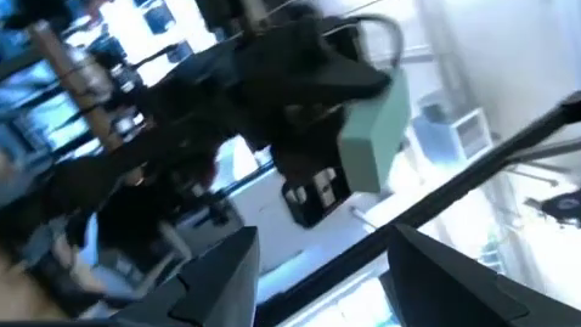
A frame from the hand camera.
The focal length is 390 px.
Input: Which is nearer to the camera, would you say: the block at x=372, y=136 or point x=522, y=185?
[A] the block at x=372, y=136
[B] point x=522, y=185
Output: A
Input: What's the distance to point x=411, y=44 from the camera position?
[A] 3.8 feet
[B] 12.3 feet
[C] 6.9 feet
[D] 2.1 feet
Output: B
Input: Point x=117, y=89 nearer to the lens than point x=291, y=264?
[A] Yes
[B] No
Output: A
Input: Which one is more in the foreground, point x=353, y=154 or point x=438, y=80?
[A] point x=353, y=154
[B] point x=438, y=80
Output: A
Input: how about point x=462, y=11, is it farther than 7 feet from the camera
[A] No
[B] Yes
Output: B
